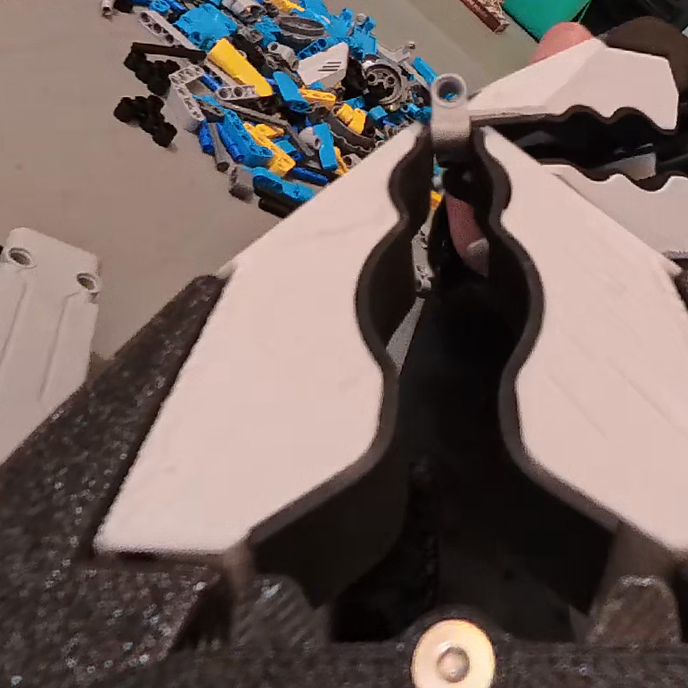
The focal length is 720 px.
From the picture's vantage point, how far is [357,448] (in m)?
0.076

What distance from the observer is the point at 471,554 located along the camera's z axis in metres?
0.242

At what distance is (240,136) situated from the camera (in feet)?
1.112

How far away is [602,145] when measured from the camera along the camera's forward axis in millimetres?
199

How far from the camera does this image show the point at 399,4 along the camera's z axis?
776 millimetres

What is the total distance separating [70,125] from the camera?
284 millimetres
